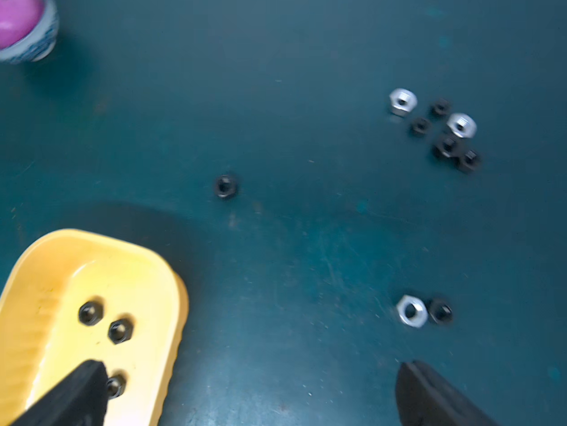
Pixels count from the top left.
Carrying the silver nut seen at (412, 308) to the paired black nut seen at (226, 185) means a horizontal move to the left in the frame.
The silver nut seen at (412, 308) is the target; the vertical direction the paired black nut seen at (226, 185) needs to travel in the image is down.
